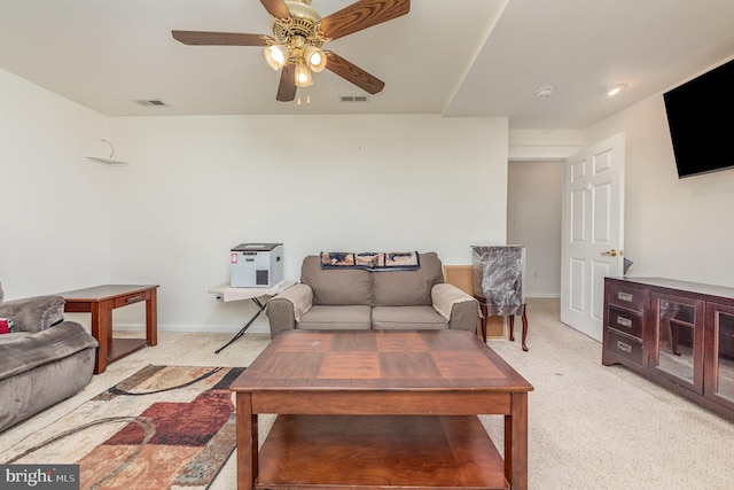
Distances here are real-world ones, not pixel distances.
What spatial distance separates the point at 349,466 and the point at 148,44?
2.98m

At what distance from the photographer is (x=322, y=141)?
135 inches

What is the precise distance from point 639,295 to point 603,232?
89 centimetres

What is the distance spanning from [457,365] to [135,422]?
6.12ft

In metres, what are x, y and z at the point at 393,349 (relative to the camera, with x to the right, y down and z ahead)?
(0.15, 0.57, 1.63)

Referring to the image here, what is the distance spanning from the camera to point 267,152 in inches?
136

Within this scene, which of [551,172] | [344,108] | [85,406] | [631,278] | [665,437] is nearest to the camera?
[665,437]

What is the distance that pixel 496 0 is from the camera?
1.74 metres

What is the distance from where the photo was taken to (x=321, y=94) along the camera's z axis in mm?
2918

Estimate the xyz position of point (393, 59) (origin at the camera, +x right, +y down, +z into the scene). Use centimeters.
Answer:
(21, -146, 236)

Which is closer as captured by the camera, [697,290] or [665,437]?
[665,437]

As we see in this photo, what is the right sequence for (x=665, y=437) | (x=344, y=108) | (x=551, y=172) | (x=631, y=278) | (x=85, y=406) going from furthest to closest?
(x=551, y=172) → (x=344, y=108) → (x=631, y=278) → (x=85, y=406) → (x=665, y=437)

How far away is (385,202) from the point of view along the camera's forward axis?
3.44m

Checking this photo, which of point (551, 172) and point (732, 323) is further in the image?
point (551, 172)

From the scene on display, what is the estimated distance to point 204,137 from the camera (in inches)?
137

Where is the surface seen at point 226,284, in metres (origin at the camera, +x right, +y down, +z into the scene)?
(-1.52, 0.42, 3.25)

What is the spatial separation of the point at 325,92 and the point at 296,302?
198cm

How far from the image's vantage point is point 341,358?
1504 mm

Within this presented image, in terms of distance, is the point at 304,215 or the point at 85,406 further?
the point at 304,215

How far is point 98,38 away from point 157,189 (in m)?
1.70

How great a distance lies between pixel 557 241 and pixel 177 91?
585 cm

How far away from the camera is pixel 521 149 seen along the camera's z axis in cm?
376

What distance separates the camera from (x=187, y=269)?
3.52m
